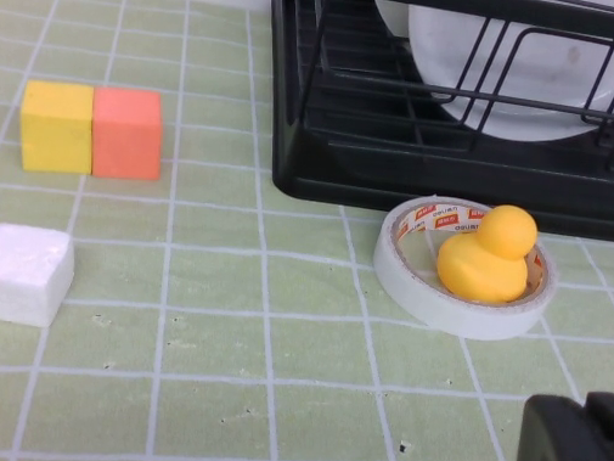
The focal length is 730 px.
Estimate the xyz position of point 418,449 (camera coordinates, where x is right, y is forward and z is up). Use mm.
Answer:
(49, 319, -96)

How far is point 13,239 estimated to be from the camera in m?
0.33

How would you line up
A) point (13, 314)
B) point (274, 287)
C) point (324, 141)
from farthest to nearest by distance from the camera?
point (324, 141)
point (274, 287)
point (13, 314)

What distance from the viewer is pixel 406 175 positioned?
451 millimetres

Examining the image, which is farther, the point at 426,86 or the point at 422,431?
the point at 426,86

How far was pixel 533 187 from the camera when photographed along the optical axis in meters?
0.46

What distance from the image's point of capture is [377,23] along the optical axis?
0.63m

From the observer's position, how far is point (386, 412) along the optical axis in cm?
33.2

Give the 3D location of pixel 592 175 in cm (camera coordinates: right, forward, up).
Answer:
(18.4, 48.3, 3.5)

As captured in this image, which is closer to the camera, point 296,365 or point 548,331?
point 296,365

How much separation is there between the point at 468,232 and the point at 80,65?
0.993ft

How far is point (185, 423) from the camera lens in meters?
0.31

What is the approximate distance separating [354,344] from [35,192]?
19.7 cm

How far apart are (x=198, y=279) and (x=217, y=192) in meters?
0.08

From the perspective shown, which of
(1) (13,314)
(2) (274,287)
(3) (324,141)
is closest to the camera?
(1) (13,314)

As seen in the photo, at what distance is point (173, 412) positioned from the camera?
309 millimetres

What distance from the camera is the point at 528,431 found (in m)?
0.11

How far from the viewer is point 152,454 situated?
291 millimetres

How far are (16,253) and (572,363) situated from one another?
0.28 metres

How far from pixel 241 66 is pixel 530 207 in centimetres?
25.0

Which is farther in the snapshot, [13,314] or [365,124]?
[365,124]

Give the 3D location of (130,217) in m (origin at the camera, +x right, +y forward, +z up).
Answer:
(-0.098, 0.408, 0.007)

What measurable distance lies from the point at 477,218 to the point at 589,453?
0.36 m
